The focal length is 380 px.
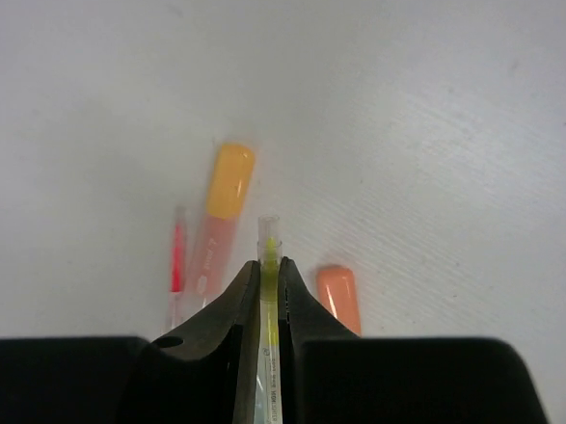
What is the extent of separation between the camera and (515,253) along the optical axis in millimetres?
239

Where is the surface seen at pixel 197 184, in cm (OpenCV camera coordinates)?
(-5.6, -1.8, 25.0)

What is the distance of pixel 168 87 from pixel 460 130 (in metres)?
0.18

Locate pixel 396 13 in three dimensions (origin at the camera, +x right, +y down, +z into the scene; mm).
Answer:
(67, -117, 226)

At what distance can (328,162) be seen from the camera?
241 mm

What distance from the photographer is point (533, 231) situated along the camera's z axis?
0.24 meters

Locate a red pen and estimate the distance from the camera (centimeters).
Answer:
[177,258], 25.6 centimeters

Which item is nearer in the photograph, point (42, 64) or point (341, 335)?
point (341, 335)

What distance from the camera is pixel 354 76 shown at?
0.763ft

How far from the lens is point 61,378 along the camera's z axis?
0.03 meters

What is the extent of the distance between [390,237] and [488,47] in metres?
0.13

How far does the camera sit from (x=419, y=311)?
25.0 cm

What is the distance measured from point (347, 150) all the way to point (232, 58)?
0.09 m

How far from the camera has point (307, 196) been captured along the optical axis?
0.804ft

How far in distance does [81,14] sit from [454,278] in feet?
0.96

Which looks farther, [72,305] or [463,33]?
[72,305]

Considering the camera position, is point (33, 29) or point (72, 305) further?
point (72, 305)

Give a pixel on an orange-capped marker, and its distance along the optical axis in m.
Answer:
(338,296), 0.236 m

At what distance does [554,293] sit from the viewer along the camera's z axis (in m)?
0.24

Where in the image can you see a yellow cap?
(224, 209)

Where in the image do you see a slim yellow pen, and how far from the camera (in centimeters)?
[267,234], 25.0 centimeters
